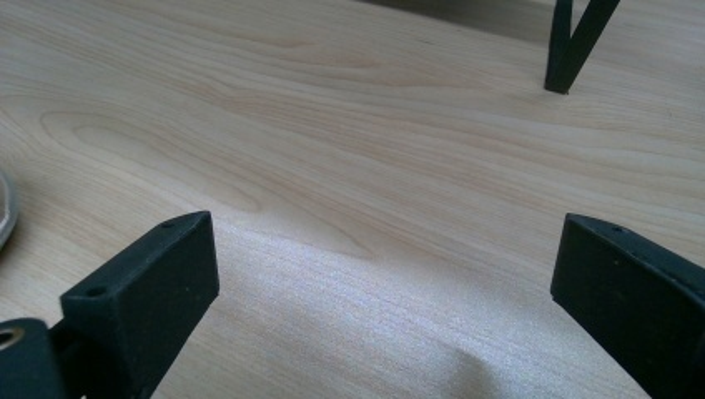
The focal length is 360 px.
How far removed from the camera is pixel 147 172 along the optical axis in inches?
7.99

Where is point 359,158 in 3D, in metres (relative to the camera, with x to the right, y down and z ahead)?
(0.005, -0.025, 0.220)

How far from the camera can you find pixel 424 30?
0.345 meters

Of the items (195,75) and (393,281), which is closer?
(393,281)

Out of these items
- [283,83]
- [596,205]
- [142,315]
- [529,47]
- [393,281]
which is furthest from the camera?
[529,47]

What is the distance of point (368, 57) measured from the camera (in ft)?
0.997

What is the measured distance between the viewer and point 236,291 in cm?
15.8

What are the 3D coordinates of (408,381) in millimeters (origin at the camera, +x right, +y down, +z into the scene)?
(22, 70, 139)

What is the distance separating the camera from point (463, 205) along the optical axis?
0.201 meters

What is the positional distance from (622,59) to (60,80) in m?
0.467

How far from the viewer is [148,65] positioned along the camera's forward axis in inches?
10.87

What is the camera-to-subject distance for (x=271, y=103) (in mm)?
252

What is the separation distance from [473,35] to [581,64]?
4.39 inches

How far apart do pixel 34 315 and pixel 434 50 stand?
321mm

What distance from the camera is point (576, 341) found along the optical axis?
0.503ft

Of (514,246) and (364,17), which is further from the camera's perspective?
(364,17)

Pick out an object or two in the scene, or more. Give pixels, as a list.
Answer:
- pale lid (5, 206)

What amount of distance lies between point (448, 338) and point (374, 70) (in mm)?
214
